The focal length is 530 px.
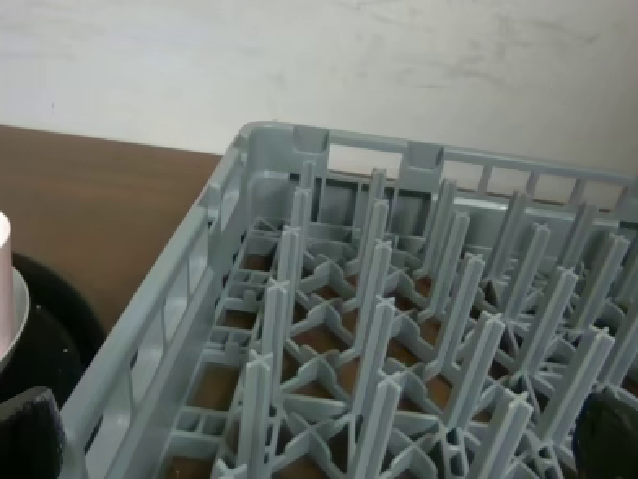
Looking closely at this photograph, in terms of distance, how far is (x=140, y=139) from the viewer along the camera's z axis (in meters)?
0.623

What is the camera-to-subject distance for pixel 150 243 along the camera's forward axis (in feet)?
1.470

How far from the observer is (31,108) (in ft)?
2.007

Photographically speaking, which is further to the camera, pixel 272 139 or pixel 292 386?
pixel 272 139

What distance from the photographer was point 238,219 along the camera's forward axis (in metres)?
0.402

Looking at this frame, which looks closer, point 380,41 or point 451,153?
point 451,153

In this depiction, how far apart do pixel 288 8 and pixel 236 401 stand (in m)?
0.411

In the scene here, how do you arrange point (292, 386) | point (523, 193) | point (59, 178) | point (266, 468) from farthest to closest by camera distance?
point (59, 178) > point (523, 193) > point (292, 386) > point (266, 468)

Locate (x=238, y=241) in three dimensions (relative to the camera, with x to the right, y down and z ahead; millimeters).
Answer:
(-63, 2, 411)

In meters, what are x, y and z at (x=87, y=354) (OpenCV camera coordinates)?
(-0.140, 0.069, 0.317)

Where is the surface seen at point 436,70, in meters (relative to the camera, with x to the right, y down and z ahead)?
(0.126, -0.180, 0.562)

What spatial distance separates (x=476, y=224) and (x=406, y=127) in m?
0.194

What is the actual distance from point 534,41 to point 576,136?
0.393ft

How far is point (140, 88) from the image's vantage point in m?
0.592

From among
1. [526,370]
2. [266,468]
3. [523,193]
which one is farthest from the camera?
[523,193]

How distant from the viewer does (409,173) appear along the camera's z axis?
1.468 ft

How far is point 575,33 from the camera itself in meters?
0.535

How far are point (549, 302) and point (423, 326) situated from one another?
0.088 metres

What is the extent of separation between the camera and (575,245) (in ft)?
1.343

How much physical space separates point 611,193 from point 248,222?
30.3 centimetres

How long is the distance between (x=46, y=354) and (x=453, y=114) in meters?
0.461

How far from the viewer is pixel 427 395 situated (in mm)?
312

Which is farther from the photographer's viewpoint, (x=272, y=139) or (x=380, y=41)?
(x=380, y=41)
